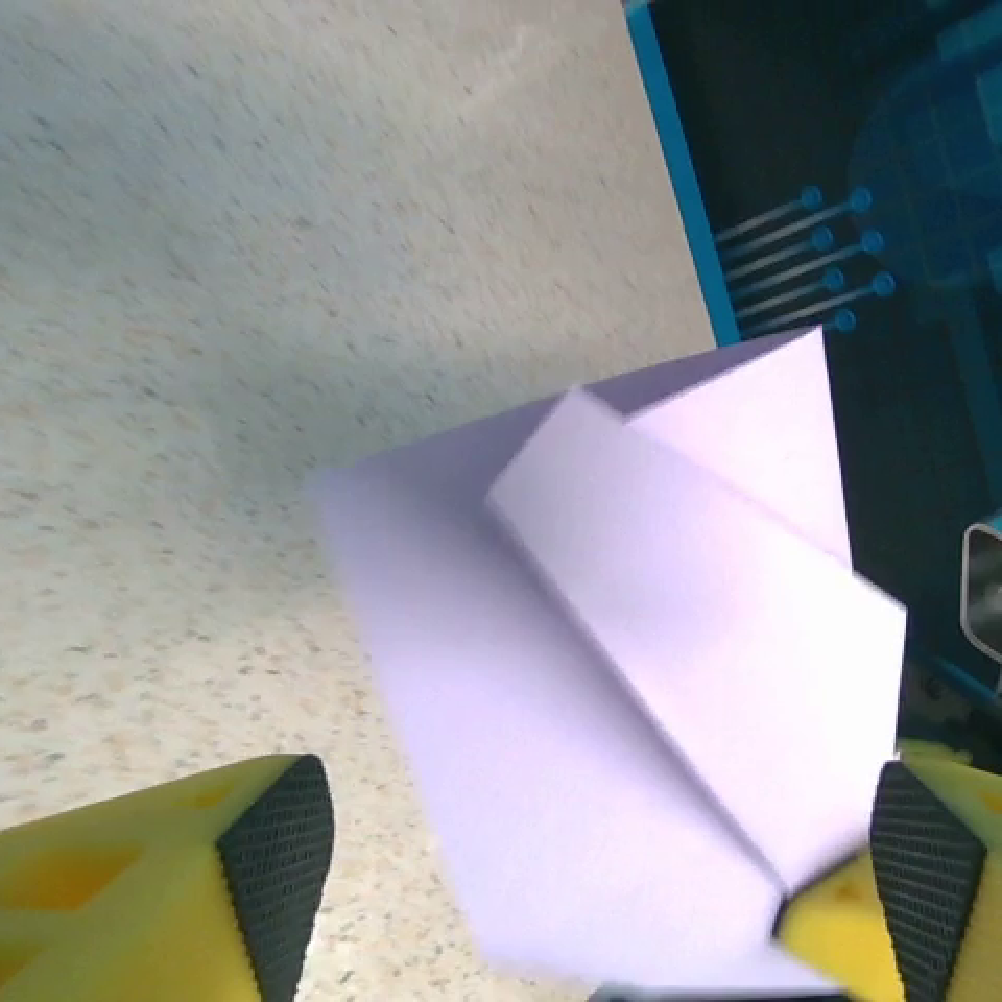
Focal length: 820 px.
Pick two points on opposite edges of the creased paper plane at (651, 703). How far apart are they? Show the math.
Actual size ≈ 9.8 cm
Edges: (416, 774), (902, 629)
Size in the image = √((902 - 416)² + (774 - 629)²) = 507 px
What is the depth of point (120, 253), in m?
0.313
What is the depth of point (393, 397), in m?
0.407
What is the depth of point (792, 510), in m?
0.151
